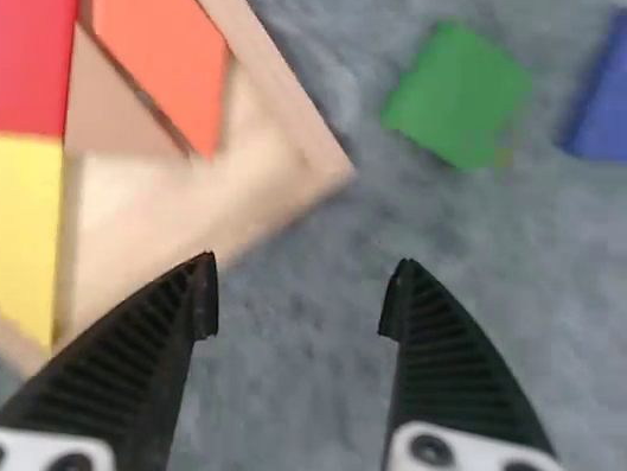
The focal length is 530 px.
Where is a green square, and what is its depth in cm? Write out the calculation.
Location: (452, 103)
Edge pixels: (431, 148), (490, 43)
Apparent size = √((490 - 431)² + (148 - 43)²) = 120 px
Real size ≈ 3.5 cm
Depth = focal length · real size / apparent size = 530 · 3.5 / 120 = 15.5 cm
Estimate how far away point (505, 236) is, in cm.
19.7
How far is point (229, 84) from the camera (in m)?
0.157
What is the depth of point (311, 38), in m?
0.158
